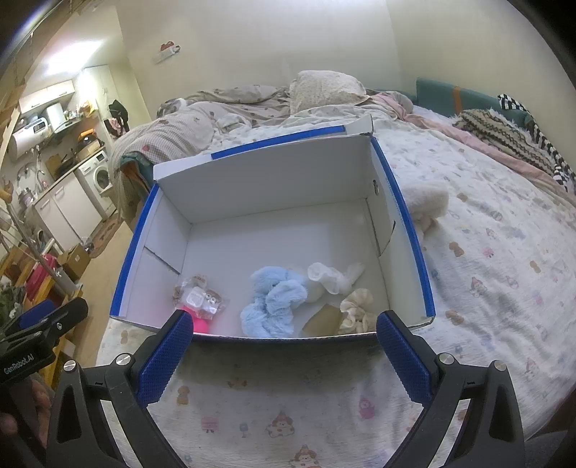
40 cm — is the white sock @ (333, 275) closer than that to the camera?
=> yes
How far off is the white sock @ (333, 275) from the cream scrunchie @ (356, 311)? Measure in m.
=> They're about 0.049 m apart.
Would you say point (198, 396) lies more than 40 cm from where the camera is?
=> no
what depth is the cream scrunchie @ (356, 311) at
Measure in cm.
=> Depth: 23.2 cm.
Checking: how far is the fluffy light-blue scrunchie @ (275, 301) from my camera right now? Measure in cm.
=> Roughly 21.7 cm from the viewpoint.
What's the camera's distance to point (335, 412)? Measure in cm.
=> It's 18.2 cm away.
